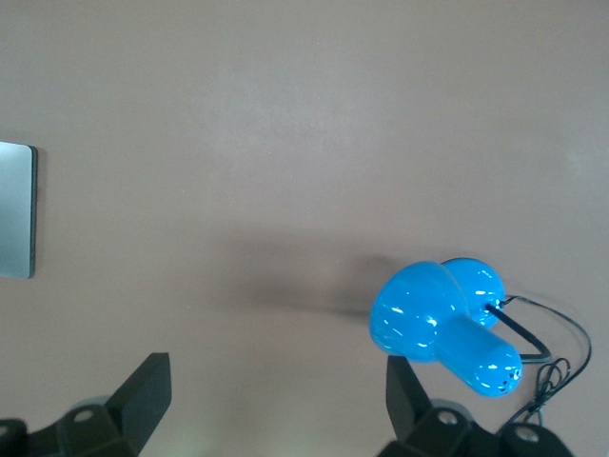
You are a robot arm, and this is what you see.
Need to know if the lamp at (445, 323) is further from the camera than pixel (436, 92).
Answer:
no
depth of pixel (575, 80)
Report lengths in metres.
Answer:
approx. 0.555 metres
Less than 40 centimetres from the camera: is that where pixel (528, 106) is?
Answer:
no
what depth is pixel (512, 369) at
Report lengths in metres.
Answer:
approx. 0.314 metres
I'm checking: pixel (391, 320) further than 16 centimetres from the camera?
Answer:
yes
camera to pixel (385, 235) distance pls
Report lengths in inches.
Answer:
approx. 23.3 inches
